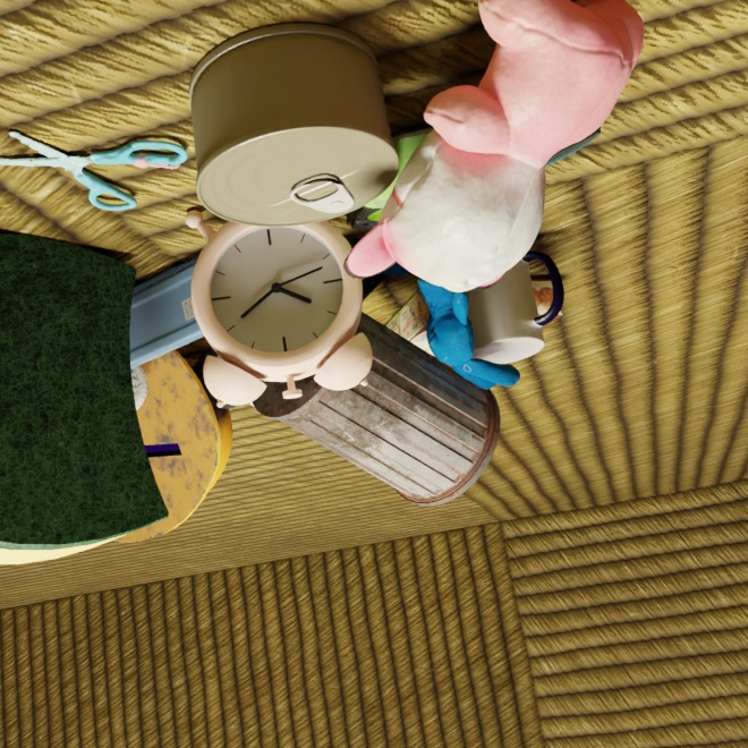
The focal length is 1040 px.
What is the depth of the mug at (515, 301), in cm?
97.7
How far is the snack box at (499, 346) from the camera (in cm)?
110.8
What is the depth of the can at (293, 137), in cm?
66.2
